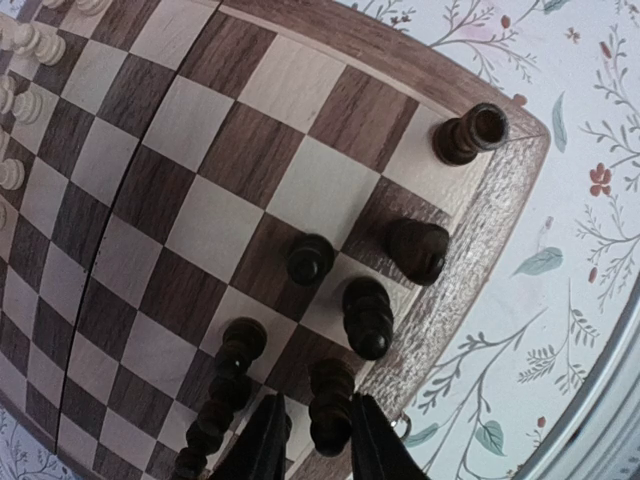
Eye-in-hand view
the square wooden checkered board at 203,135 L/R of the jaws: left
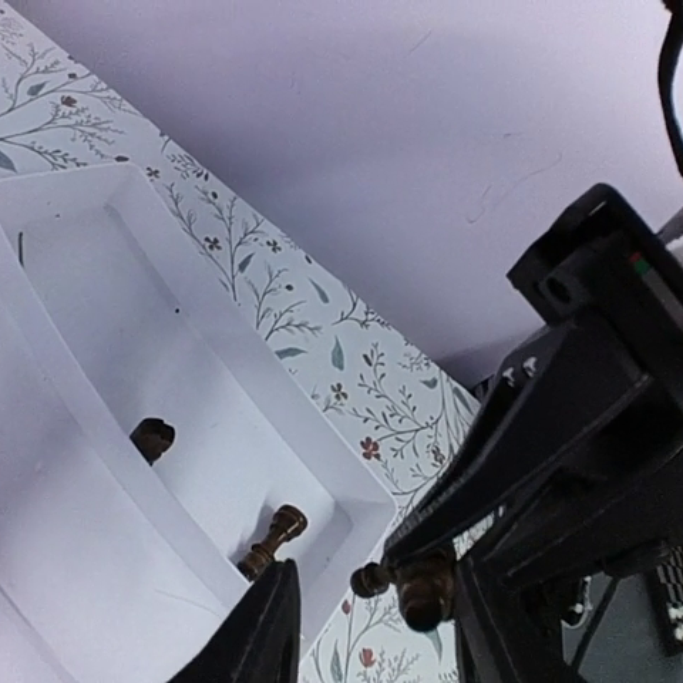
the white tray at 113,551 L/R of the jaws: left
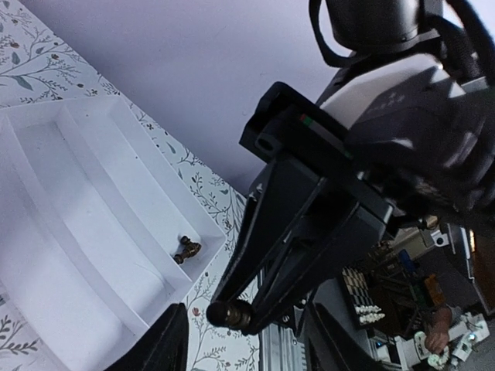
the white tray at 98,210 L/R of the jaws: left
